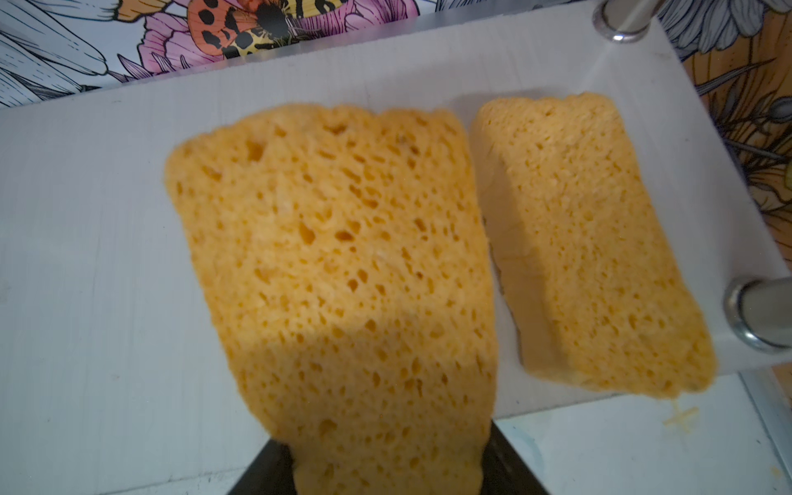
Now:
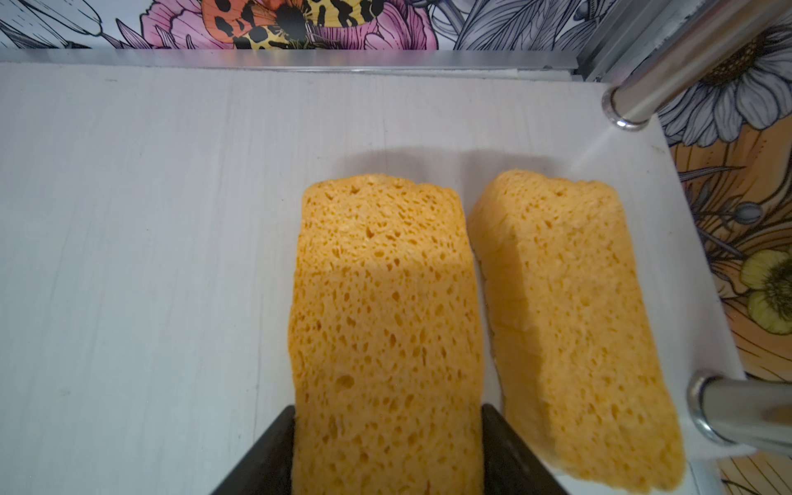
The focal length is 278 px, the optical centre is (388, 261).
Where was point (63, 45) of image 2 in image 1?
[78, 89]
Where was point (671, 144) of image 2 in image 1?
[685, 55]
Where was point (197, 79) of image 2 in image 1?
[188, 85]
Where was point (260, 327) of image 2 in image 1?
hidden
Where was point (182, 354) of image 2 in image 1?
[208, 332]
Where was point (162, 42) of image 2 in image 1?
[160, 68]
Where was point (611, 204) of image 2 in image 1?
[606, 113]
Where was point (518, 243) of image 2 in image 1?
[508, 169]
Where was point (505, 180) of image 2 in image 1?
[488, 110]
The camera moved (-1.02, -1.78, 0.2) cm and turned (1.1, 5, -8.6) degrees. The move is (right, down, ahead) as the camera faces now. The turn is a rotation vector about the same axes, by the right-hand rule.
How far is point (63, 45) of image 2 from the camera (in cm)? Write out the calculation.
Match in image 1: (78, 89)
Lens distortion: small, but non-square pixels can throw off triangulation
Depth by eye ≈ 24.6 cm
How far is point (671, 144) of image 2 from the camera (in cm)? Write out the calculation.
Match in image 1: (685, 55)
Lens distortion: small, but non-square pixels can throw off triangulation
Depth by eye ≈ 25.3 cm
